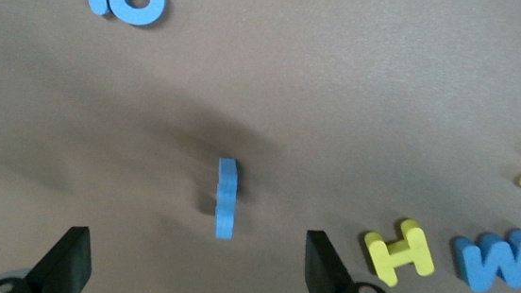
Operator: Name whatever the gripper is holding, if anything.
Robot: Nothing, it's empty
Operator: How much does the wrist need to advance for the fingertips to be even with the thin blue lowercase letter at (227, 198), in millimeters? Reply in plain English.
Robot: Around 6 millimeters to go.
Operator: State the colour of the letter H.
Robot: The letter H is yellow.
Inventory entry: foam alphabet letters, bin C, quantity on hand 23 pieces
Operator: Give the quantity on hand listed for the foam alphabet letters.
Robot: 23 pieces
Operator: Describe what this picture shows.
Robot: A gripper's two black fingers are open over a plain greyish surface with a thin blue piece between them, a yellow H and a blue W to the right, and another blue piece cut off at the top left.
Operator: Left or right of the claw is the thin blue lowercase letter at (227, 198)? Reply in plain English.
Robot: The thin blue lowercase letter at (227, 198)? right.
